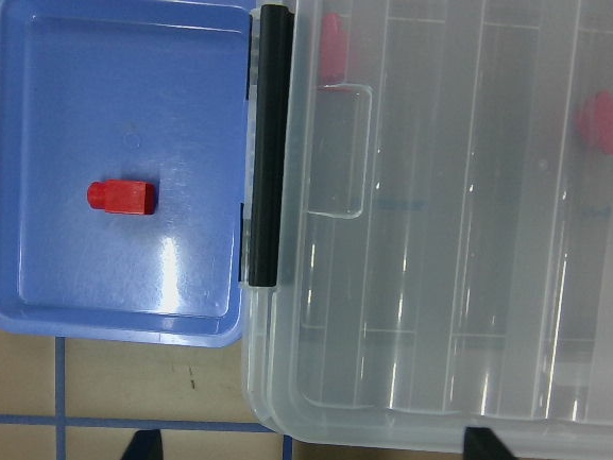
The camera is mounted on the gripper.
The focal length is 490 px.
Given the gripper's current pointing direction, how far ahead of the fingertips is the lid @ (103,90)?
about 34.2 centimeters
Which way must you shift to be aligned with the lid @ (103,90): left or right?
left
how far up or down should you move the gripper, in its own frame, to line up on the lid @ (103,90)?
up: 18.6 centimeters
